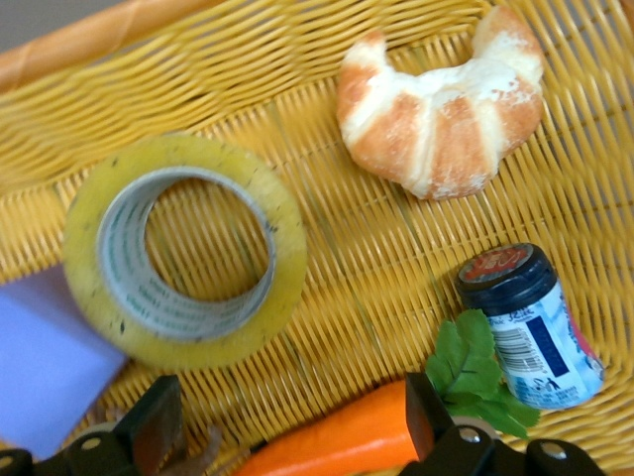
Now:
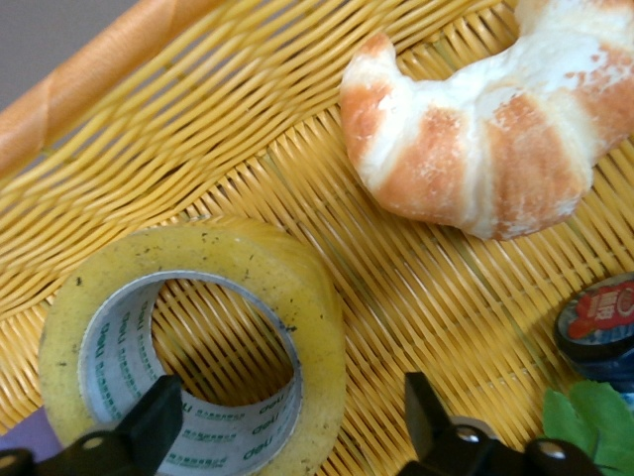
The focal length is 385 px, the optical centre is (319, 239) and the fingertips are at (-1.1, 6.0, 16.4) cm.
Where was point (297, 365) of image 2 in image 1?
[272, 258]
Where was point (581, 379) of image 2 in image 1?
[466, 309]
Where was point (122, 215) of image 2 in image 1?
[145, 124]
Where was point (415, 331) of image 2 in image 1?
[357, 265]
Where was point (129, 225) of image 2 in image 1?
[147, 134]
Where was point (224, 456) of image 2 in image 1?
[198, 325]
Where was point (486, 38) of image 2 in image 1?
[451, 54]
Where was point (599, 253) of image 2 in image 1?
[497, 229]
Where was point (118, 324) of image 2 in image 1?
[129, 210]
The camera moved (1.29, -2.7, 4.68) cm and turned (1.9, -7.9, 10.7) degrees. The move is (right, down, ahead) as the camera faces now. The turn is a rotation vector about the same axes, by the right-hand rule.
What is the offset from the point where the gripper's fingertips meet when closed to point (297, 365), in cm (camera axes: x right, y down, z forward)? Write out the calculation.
Same point in image 1: (272, 258)
Lens distortion: small
With the camera's turn undone = (272, 258) rotated by (-1.9, 7.9, -10.7) degrees = (330, 274)
Parallax in y = 274 - 365 = -91 px
Pixels from centre = 274 - 239 = 35 px
Depth = (focal length * move down - pixels from centre * move ahead) / parallax = (385 * (-2.7) - 35 * 4.68) / (-91) = (-1039.5 - 163.8) / (-91) = -1203.3 / (-91) = 13.2 cm
Right of the camera = (x - centre x) * depth / focal length = (297 - 319) * 13.2 / 385 = -0.8 cm
Down from the camera = (y - centre y) * depth / focal length = (365 - 239) * 13.2 / 385 = 4.3 cm
From the fingertips = (right, down, depth) - fingertips = (-0.8, 4.3, 13.2) - (-1.1, 6.0, 16.4) = (0.3, -1.7, -3.2) cm
If I closed now, would that point be between the fingertips? no
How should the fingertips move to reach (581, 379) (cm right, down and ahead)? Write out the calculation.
Same point in image 1: (466, 309)
Lens distortion: small
With the camera's turn undone = (466, 309) rotated by (-1.9, 7.9, -10.7) degrees = (544, 292)
Parallax in y = 292 - 379 = -87 px
Pixels from centre = 292 - 239 = 53 px
Depth = (focal length * move down - pixels from centre * move ahead) / parallax = (385 * (-2.7) - 53 * 4.68) / (-87) = (-1039.5 - 248.04) / (-87) = -1287.54 / (-87) = 14.8 cm
Right of the camera ~ 10.3 cm
Down from the camera ~ 5.4 cm
From the fingertips = (right, down, depth) - fingertips = (10.3, 5.4, 14.8) - (-1.1, 6.0, 16.4) = (11.4, -0.6, -1.6) cm
If I closed now, would that point be between the fingertips? no
